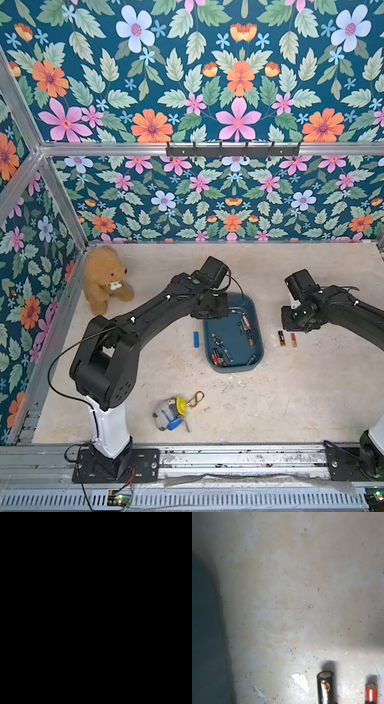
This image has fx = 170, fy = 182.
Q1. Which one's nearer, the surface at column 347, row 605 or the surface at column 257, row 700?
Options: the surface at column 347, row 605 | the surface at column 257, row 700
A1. the surface at column 347, row 605

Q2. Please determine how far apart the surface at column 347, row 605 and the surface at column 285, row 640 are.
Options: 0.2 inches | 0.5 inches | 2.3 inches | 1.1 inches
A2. 2.3 inches

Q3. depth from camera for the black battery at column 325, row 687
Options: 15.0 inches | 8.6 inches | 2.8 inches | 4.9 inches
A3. 4.9 inches

